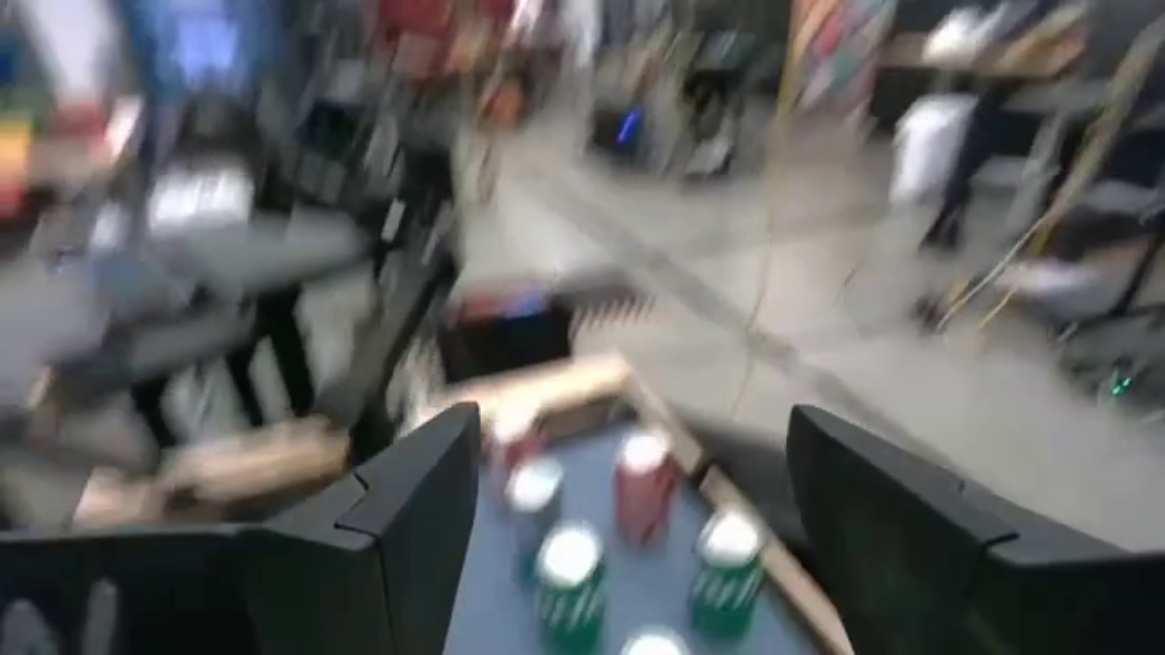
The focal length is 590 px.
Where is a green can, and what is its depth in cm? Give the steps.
Pixel: (730, 579)
Edges: (699, 569), (762, 577)
Size in pixels = sqrt((762 - 699)**2 + (577 - 569)**2) = 64 px
Physical size ~ 5.9 cm
Distance from the camera = focal length * physical size / size in pixels = 590 * 5.9 / 64 = 54.4 cm
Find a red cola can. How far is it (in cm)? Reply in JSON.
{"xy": [516, 437], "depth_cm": 67.4}
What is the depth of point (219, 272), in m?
0.925
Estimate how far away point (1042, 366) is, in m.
2.525
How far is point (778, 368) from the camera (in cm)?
259.0
